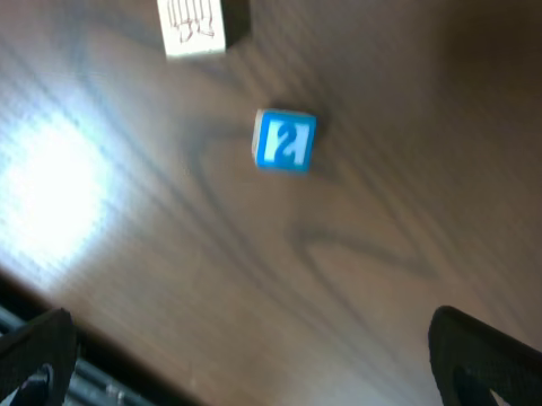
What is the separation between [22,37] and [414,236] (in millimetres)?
276

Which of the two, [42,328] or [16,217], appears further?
[16,217]

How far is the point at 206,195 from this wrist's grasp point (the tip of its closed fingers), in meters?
0.152

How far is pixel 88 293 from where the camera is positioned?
0.248m

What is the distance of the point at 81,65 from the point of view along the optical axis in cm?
20.3

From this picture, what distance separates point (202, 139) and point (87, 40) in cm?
8.5

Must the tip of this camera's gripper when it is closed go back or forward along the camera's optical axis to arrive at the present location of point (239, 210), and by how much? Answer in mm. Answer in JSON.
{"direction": "forward", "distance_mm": 148}

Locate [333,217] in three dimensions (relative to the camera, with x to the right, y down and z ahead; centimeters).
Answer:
(4.2, 1.0, 25.3)

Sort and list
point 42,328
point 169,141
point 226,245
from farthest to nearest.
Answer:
point 226,245 > point 169,141 > point 42,328

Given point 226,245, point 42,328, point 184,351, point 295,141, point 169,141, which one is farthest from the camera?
point 184,351

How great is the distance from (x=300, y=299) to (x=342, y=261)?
0.136 ft

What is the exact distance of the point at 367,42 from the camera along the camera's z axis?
22.0cm

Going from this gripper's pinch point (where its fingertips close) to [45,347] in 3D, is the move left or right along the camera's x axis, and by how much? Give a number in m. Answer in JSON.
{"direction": "left", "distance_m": 0.046}

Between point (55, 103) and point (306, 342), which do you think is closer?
point (55, 103)

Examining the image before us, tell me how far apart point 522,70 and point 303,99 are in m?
0.139

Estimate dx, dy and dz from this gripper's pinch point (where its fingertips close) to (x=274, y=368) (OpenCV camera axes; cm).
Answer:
(0.9, 9.5, 19.3)

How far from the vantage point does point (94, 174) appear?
0.732ft

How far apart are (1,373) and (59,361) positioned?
0.063 feet

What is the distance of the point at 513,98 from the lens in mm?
242

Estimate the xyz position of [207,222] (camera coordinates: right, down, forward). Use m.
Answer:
(-0.043, 0.013, 0.243)

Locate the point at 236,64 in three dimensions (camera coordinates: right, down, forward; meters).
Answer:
(-0.020, -0.081, 0.214)

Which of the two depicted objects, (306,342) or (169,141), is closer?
(169,141)

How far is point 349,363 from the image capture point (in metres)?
0.295

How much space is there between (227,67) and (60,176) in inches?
4.88

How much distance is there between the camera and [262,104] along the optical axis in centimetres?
22.3

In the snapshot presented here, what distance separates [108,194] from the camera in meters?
0.228

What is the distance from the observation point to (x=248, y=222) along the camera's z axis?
24.7 centimetres
